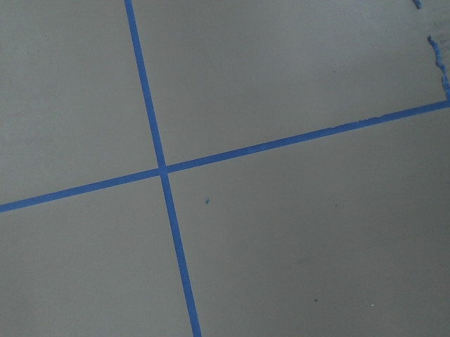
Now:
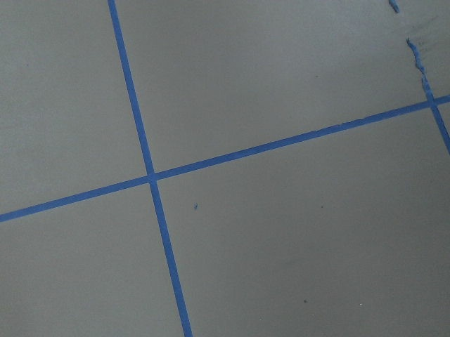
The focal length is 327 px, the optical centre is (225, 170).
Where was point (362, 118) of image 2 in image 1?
[380, 116]
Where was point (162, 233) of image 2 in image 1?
[172, 227]
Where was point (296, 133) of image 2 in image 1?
[312, 129]
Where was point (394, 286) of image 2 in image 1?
[407, 288]
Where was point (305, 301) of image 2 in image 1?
[316, 301]
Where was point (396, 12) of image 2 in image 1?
[418, 8]
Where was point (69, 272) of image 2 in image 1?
[77, 264]
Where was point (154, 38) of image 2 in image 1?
[168, 28]
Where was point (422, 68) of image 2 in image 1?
[442, 66]
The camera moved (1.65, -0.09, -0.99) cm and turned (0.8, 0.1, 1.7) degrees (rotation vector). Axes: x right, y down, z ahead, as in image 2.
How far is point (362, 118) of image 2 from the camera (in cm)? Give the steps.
Match in image 1: (380, 116)
Lens distortion: small
Corrected for the turn = (380, 116) rotated by (-0.8, -0.1, -1.7) degrees = (377, 116)
Disparity in x = 377 - 362 = 15 px
Pixels from centre = 377 - 225 = 152 px
Depth = (focal length * move right - pixels from centre * move ahead) / disparity = (327 * 1.65 - 152 * (-0.99)) / 15 = (539.55 - (-150.48)) / 15 = 690.03 / 15 = 46.0 cm
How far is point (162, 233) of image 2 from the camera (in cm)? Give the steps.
Match in image 1: (172, 227)
Lens distortion: small
Corrected for the turn = (172, 227) rotated by (-0.8, -0.1, -1.7) degrees = (173, 233)
Disparity in x = 173 - 162 = 11 px
Pixels from centre = 173 - 225 = -52 px
Depth = (focal length * move right - pixels from centre * move ahead) / disparity = (327 * 1.65 - (-52) * (-0.99)) / 11 = (539.55 - 51.48) / 11 = 488.07 / 11 = 44.4 cm
